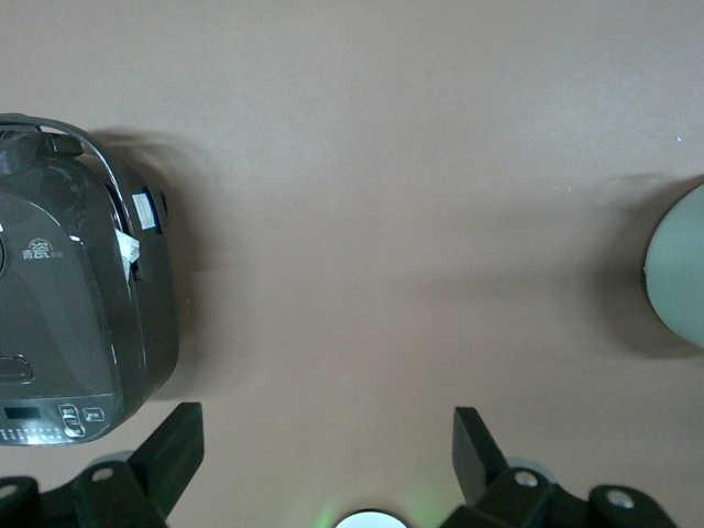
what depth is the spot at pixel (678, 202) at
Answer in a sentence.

The camera sees the spot at pixel (678, 202) at a depth of 572 millimetres.

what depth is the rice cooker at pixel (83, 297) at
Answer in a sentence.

The camera sees the rice cooker at pixel (83, 297) at a depth of 450 millimetres.

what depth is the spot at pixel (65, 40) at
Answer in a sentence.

The camera sees the spot at pixel (65, 40) at a depth of 577 millimetres.

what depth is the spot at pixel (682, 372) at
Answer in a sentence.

The camera sees the spot at pixel (682, 372) at a depth of 636 millimetres.

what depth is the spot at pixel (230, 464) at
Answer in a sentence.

The camera sees the spot at pixel (230, 464) at a depth of 710 millimetres.

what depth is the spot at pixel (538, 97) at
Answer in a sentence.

The camera sees the spot at pixel (538, 97) at a depth of 564 millimetres.

